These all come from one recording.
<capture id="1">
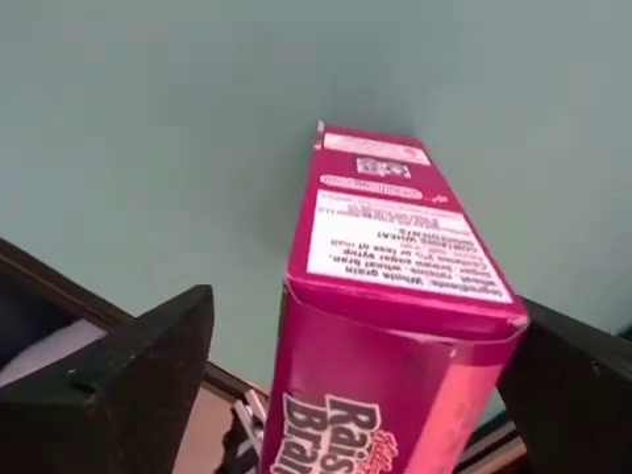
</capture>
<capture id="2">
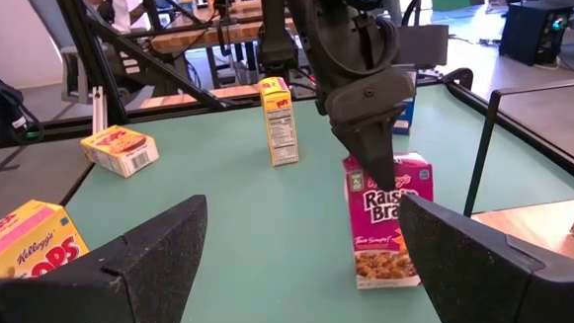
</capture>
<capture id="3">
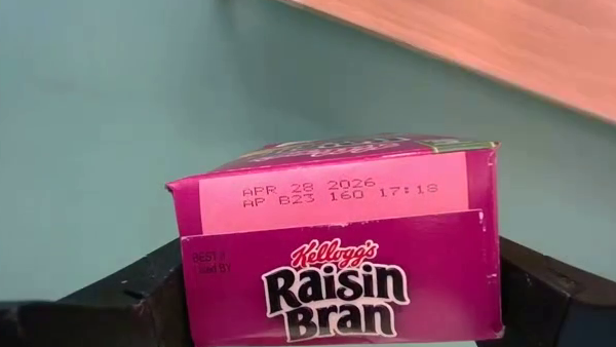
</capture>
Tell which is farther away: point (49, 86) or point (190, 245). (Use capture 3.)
point (49, 86)

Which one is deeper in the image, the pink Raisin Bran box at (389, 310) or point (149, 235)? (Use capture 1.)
point (149, 235)

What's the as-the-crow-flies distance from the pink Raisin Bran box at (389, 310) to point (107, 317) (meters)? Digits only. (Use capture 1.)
0.209

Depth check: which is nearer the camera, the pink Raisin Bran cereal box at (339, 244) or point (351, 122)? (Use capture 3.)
pink Raisin Bran cereal box at (339, 244)

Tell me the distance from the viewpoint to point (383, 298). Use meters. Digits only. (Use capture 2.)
0.327

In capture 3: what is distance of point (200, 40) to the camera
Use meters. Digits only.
0.203

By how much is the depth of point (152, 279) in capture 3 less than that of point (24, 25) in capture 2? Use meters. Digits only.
3.166

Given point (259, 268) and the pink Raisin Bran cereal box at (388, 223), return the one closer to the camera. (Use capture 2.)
pink Raisin Bran cereal box at (388, 223)

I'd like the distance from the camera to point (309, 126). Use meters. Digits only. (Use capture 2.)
0.643

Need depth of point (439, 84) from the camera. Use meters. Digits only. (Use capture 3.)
0.214

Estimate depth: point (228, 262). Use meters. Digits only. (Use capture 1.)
0.228

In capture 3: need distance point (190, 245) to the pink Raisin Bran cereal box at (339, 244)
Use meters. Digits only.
0.031

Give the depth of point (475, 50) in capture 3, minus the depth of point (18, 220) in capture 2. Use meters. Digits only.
-0.115

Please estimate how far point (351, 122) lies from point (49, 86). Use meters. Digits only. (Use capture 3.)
0.191

